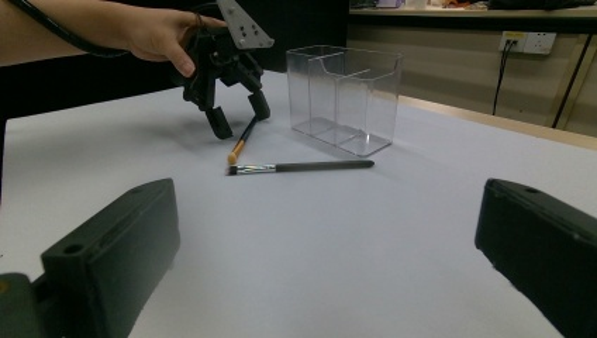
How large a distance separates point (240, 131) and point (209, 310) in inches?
10.79

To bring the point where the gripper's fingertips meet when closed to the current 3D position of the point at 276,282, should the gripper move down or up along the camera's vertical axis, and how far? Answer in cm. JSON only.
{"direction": "down", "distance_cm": 6.6}

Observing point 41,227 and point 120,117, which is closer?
point 41,227

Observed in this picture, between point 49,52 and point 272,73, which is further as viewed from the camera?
point 272,73

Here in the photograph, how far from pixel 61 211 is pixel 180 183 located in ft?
0.340

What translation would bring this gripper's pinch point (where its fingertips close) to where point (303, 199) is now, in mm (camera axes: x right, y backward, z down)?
(-4, -160, 21)

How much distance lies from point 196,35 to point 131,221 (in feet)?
1.127

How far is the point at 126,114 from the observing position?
1.634 feet

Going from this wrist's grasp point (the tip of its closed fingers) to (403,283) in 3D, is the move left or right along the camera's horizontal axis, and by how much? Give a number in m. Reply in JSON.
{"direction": "right", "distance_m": 0.056}

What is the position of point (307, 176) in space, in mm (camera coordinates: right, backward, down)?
(10, -306, 8)

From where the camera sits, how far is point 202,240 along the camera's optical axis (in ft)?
0.759

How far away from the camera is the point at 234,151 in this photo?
344 mm

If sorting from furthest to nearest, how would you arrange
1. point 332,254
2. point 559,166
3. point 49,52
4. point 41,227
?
point 49,52 > point 559,166 > point 41,227 > point 332,254

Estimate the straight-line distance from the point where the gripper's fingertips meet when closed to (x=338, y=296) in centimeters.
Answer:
10.1

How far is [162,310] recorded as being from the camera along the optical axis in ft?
0.590

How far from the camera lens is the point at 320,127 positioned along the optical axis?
366 mm

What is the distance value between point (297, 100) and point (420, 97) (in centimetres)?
139.1

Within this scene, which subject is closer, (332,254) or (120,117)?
(332,254)

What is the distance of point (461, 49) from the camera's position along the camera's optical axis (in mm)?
1362

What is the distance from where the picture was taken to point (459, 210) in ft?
0.814

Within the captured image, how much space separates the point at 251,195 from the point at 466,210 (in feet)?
0.603

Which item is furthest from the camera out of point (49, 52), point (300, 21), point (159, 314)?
point (300, 21)

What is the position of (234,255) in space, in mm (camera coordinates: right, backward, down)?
(-45, -216, 62)

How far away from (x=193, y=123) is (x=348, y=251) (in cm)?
32.7

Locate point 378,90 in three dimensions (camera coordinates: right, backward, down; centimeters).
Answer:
(7.9, -30.3, -7.7)

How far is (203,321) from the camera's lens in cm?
17.2

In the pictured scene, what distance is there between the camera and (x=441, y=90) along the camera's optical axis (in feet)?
4.902
